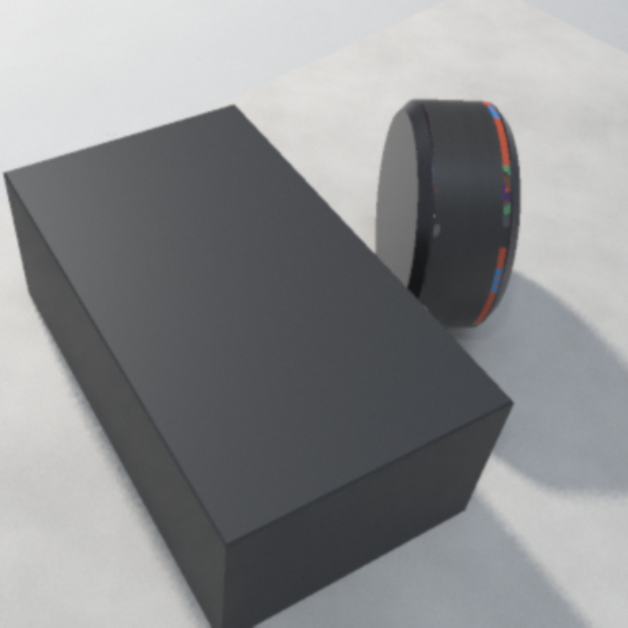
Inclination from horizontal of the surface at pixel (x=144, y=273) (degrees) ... 0°
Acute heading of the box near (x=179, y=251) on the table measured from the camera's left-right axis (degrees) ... 57°
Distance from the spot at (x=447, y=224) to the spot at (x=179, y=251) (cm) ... 8.9 centimeters
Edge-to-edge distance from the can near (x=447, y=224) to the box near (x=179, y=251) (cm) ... 1.5 centimeters
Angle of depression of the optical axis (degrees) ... 48°
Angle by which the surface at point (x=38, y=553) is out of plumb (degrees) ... 90°
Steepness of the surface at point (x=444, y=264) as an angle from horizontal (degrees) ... 71°
